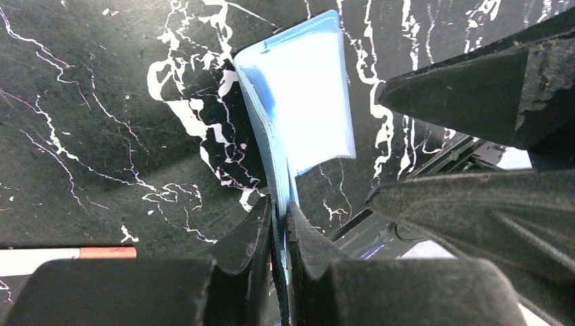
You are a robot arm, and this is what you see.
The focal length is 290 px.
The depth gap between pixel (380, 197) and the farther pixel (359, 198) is 203 mm.
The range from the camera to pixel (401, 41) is 234 mm.
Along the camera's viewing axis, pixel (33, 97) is 129 mm out.
